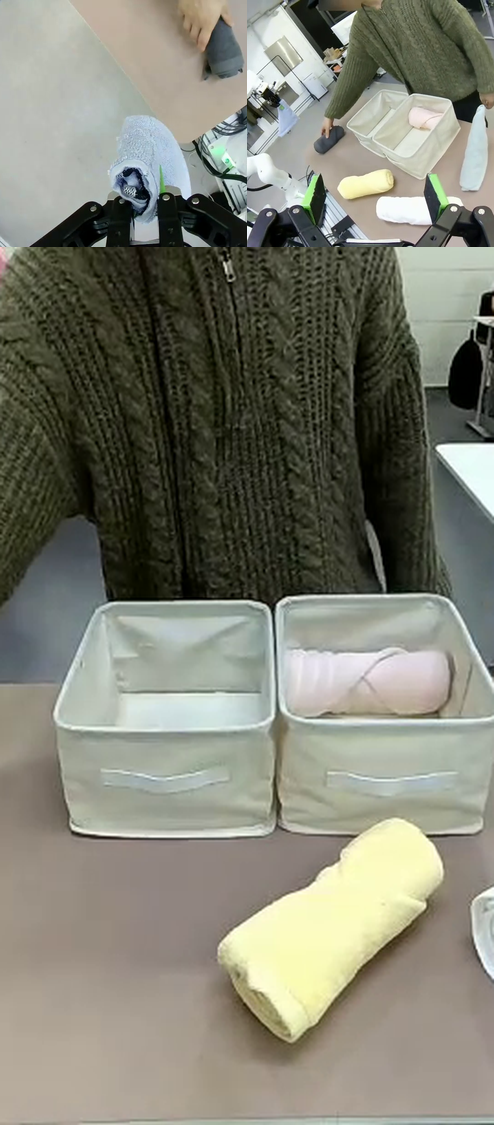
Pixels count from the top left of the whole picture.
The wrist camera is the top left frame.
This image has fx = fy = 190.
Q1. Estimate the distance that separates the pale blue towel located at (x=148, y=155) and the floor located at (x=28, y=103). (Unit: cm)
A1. Roughly 160 cm

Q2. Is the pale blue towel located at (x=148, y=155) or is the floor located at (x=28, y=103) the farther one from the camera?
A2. The floor

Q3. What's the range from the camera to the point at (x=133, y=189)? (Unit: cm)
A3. Roughly 11 cm

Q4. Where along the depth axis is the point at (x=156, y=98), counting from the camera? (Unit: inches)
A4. Roughly 18 in

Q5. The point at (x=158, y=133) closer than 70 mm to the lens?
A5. No

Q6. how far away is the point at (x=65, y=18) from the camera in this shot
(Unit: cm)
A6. Roughly 123 cm

